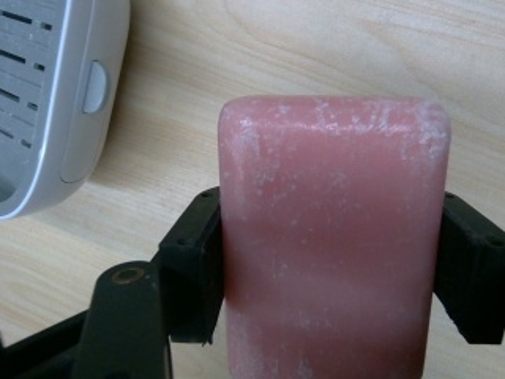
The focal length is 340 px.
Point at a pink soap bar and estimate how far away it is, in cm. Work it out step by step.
Position in the image: (333, 161)
Endpoints: (223, 237), (437, 237)
Apparent span = 437 − 223 = 214 px
Physical span ≈ 4.8 cm
Distance = focal length × physical span ÷ apparent span = 340 × 4.8 ÷ 214 = 7.6 cm
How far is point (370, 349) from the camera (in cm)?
8.0
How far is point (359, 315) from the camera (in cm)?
7.8
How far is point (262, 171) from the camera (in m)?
0.072
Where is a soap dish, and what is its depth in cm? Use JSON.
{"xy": [40, 142], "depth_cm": 12.1}
